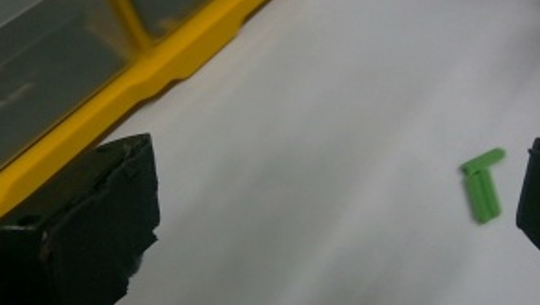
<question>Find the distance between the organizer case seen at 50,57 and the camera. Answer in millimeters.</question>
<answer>195</answer>
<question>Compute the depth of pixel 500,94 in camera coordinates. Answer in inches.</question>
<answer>8.9</answer>
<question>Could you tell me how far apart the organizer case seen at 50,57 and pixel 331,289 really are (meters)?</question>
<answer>0.171</answer>
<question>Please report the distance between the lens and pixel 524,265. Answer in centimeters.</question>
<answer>17.8</answer>
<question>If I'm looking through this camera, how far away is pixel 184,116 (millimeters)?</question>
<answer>243</answer>
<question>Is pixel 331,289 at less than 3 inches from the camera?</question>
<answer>no</answer>
